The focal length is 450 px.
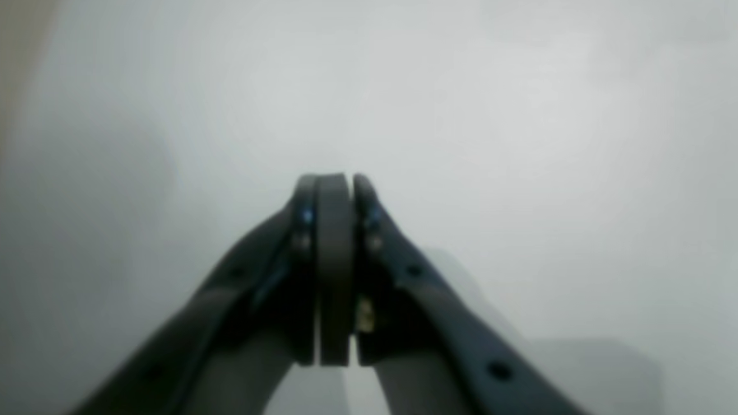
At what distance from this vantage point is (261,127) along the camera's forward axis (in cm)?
20.0

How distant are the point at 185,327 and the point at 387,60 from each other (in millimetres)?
152

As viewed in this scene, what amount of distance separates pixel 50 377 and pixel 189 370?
0.218 meters

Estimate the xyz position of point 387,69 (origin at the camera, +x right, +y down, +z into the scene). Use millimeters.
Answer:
(7, -58, 191)

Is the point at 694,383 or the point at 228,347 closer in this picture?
the point at 228,347

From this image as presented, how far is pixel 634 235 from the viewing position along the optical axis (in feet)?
0.568

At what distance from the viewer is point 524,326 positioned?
17.8cm

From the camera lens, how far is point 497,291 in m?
0.180

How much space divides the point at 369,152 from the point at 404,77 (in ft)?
0.112

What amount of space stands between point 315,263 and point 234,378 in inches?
1.14

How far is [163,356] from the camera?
6.2 centimetres

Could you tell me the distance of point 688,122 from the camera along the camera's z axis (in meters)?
0.172

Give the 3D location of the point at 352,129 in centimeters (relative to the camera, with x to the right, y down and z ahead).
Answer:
(-0.8, -3.3, 19.3)

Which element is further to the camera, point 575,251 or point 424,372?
point 575,251

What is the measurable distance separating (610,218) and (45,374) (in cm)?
27.3

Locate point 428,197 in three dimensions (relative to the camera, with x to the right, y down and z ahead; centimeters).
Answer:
(2.4, -0.4, 18.6)

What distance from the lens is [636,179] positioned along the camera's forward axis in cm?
17.4

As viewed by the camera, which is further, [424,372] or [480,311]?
[480,311]

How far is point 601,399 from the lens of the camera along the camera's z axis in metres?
0.172

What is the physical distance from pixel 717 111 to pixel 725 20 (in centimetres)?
3.3

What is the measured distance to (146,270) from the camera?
0.206 meters
